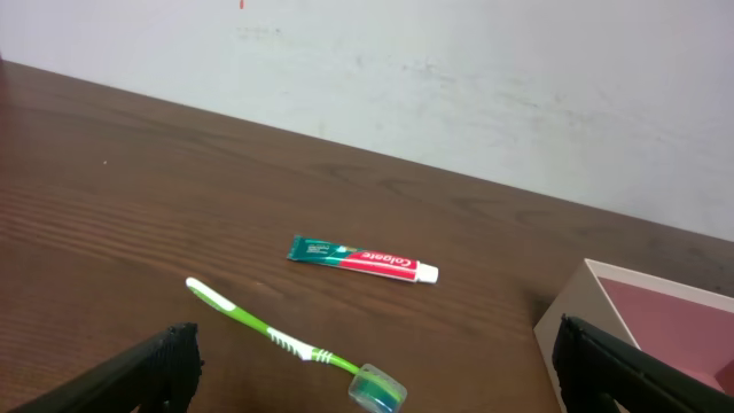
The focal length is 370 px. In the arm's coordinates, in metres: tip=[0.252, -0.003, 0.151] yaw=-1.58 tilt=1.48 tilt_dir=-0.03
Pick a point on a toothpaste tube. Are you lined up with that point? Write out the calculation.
Toothpaste tube: at (361, 258)
Spot straight below the gripper: below the image
Error right in the image ~ 0.034 m
Error up in the image ~ 0.221 m
Image right, in the arm's axes = (cos(yaw), sin(yaw)) = (cos(-1.58), sin(-1.58)) = (-0.009, -1.000)
Image up, in the arm's axes = (-sin(yaw), cos(yaw)) = (1.000, -0.009)
Move = error right * image right + error up * image up = 0.034 * (-0.009, -1.000) + 0.221 * (1.000, -0.009) = (0.221, -0.036) m
New position = tip + move = (0.252, -0.003) + (0.221, -0.036) = (0.473, -0.039) m
Length of the move = sqrt(0.221**2 + (-0.036)**2) = 0.224 m
Lined up (within 0.02 m)? 0.224 >= 0.02, so no
